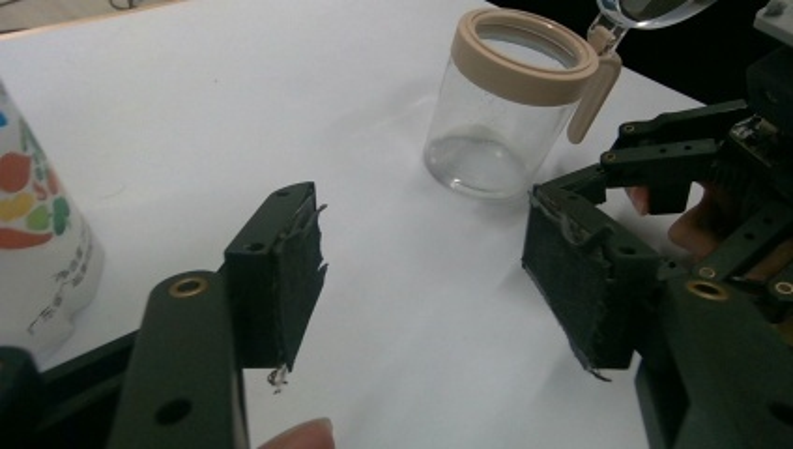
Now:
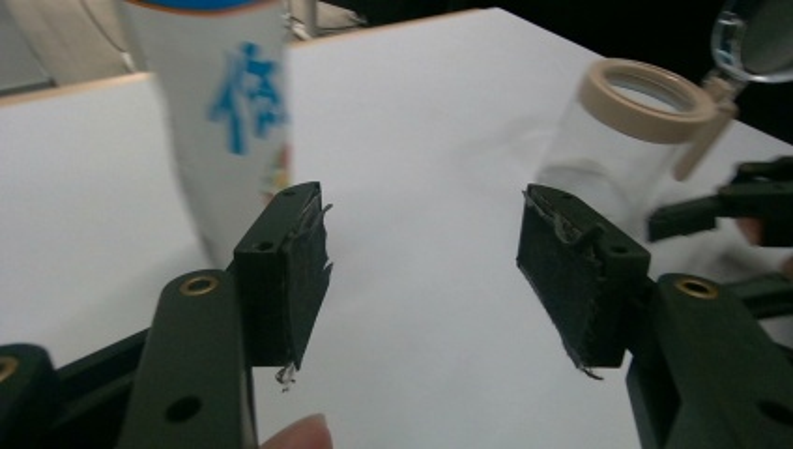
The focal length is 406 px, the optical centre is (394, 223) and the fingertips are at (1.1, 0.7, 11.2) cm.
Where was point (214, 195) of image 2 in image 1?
out of view
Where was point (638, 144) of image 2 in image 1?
[525, 108]
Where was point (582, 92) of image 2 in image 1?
[457, 52]
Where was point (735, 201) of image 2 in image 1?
[622, 168]
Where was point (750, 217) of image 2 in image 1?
[638, 185]
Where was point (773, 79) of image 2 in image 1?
[654, 25]
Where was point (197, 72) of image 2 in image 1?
out of view
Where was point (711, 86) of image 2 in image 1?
[594, 36]
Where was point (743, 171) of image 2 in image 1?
[624, 133]
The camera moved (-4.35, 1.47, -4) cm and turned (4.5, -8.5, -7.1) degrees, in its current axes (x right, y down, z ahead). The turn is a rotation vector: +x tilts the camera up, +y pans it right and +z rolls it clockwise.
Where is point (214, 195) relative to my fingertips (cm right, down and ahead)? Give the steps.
In image 1: out of view, so can't triangulate
Depth by eye: about 16.8 cm
Right of the camera = (x - centre x) * depth / focal length = (214 - 394) * 16.8 / 406 = -7.4 cm
Down from the camera = (y - centre y) * depth / focal length = (195 - 223) * 16.8 / 406 = -1.2 cm
Offset = (right, down, depth) - fingertips = (-7.4, -1.2, 16.8) - (1.1, 0.7, 11.2) = (-8.5, -1.9, 5.6) cm
Would the fingertips close on that exact spot? no
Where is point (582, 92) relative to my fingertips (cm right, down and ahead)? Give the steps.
In image 1: (457, 52)
Lens distortion: small
With the camera's turn undone = (457, 52) rotated by (-4.5, 8.5, 7.1) degrees = (537, 95)
Parallax in x = 537 - 582 = -45 px
Pixels from centre = 537 - 394 = 143 px
Depth = (focal length * move right - pixels from centre * move ahead) / parallax = (406 * (-4.35) - 143 * (-4)) / (-45) = (-1766.1 - (-572)) / (-45) = -1194.1 / (-45) = 26.5 cm
Right of the camera: about 12.4 cm
Down from the camera: about -8.6 cm
Offset = (right, down, depth) - fingertips = (12.4, -8.6, 26.5) - (1.1, 0.7, 11.2) = (11.3, -9.3, 15.3) cm
Would the fingertips close on that exact spot? no
